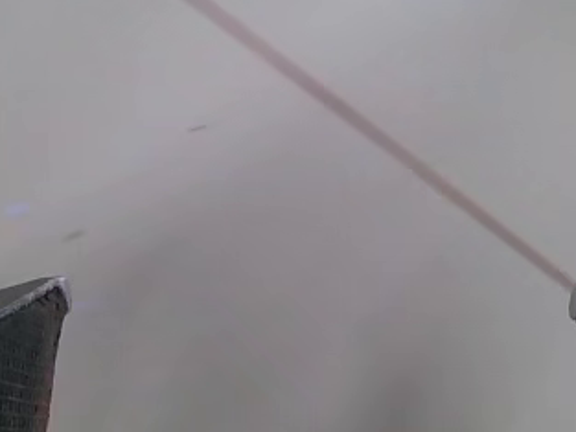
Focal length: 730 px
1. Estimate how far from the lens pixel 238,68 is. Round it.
About 9 in.
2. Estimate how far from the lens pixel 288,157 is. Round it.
About 9 in.
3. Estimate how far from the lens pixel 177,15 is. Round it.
About 10 in.
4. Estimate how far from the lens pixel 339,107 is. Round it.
About 9 in.
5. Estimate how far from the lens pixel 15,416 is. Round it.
About 3 in.
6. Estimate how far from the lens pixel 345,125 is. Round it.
About 9 in.
